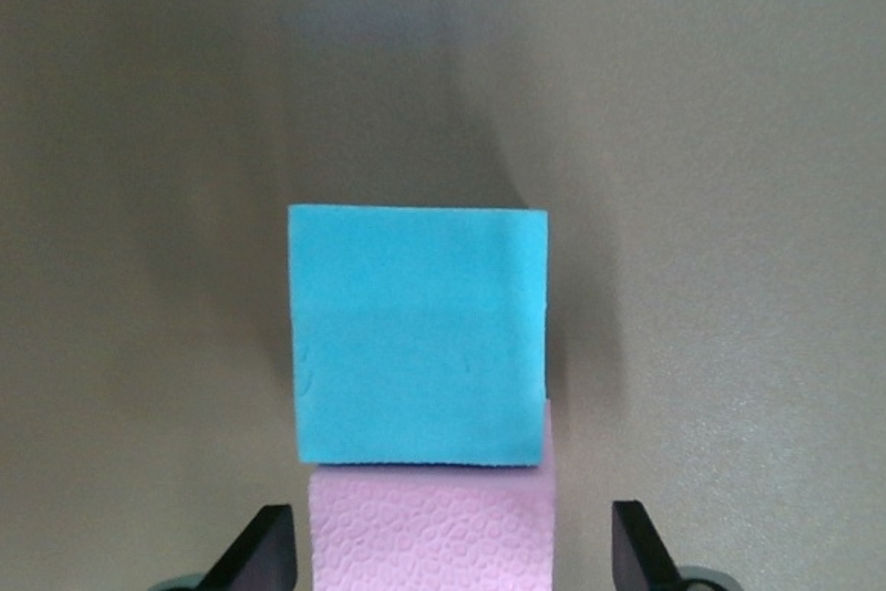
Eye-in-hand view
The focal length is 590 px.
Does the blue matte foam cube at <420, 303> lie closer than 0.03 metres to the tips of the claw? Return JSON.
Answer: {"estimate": false}
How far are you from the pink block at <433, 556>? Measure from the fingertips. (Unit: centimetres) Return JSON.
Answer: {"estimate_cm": 2.5}
